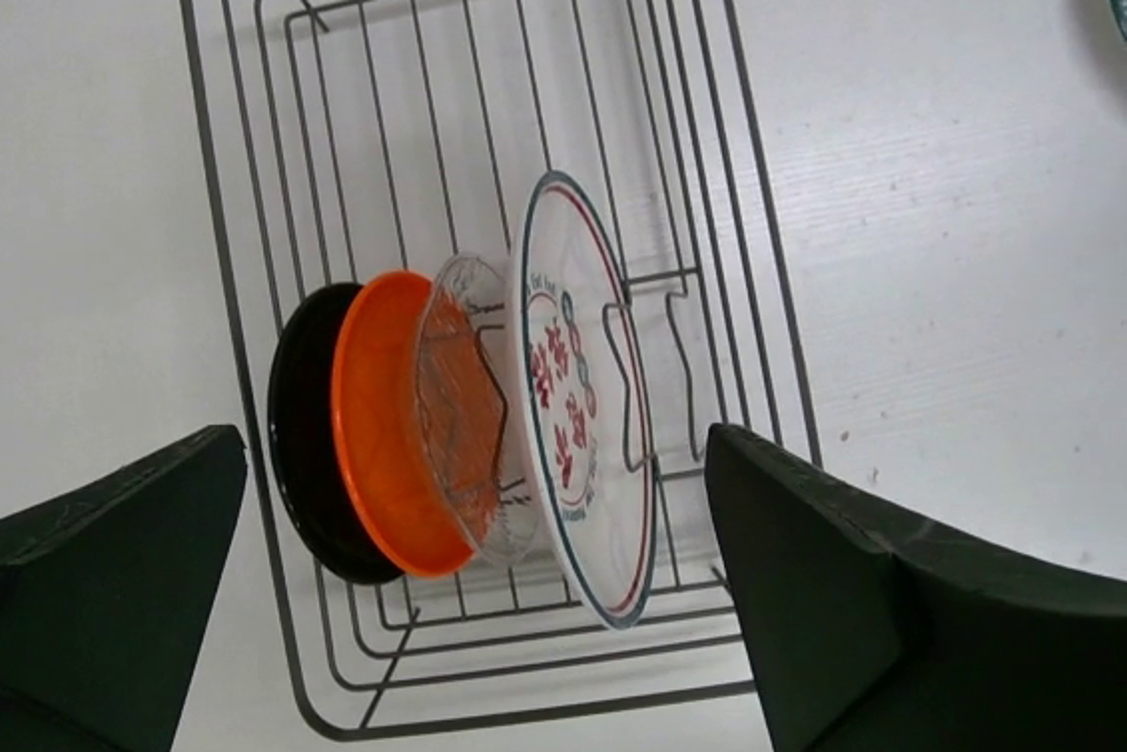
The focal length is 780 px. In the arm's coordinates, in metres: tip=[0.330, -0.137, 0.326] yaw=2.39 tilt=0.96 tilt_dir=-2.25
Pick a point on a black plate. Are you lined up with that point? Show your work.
Black plate: pixel (304, 455)
Where the gripper would land, going straight down: (515, 428)
Gap right in the image ≈ -0.096 m
Gap up in the image ≈ -0.013 m
Image right, in the arm's axes = (cos(yaw), sin(yaw)) = (cos(2.39), sin(2.39)) = (-0.731, 0.683)
Image up, in the arm's axes = (-sin(yaw), cos(yaw)) = (-0.683, -0.731)
Move = gap right × image right + gap up × image up = -0.096 × (-0.731, 0.683) + (-0.013) × (-0.683, -0.731) = (0.079, -0.056) m
Goal = tip + move = (0.330, -0.137) + (0.079, -0.056) = (0.409, -0.193) m
Distance to move = √(0.079² + (-0.056)²) = 0.097 m
Lined up (within 0.02 m)? 0.097 ≥ 0.02, so no
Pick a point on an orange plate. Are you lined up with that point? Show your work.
Orange plate: pixel (374, 425)
Where the gripper would land, going straight down: (515, 428)
Gap right in the image ≈ -0.071 m
Gap up in the image ≈ 0.000 m
Image right, in the arm's axes = (cos(yaw), sin(yaw)) = (cos(2.39), sin(2.39)) = (-0.731, 0.683)
Image up, in the arm's axes = (-sin(yaw), cos(yaw)) = (-0.683, -0.731)
Move = gap right × image right + gap up × image up = -0.071 × (-0.731, 0.683) + 0.000 × (-0.683, -0.731) = (0.052, -0.048) m
Goal = tip + move = (0.330, -0.137) + (0.052, -0.048) = (0.382, -0.185) m
Distance to move = √(0.052² + (-0.048)²) = 0.071 m
Lined up (within 0.02 m)? 0.071 ≥ 0.02, so no
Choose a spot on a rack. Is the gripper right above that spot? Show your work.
Rack: pixel (202, 106)
Where the gripper would land, going straight down: (515, 428)
Gap right in the image ≈ -0.161 m
Gap up in the image ≈ 0.155 m
Image right, in the arm's axes = (cos(yaw), sin(yaw)) = (cos(2.39), sin(2.39)) = (-0.731, 0.683)
Image up, in the arm's axes = (-sin(yaw), cos(yaw)) = (-0.683, -0.731)
Move = gap right × image right + gap up × image up = -0.161 × (-0.731, 0.683) + 0.155 × (-0.683, -0.731) = (0.012, -0.223) m
Goal = tip + move = (0.330, -0.137) + (0.012, -0.223) = (0.342, -0.360) m
Distance to move = √(0.012² + (-0.223)²) = 0.223 m
Lined up (within 0.02 m)? 0.223 ≥ 0.02, so no
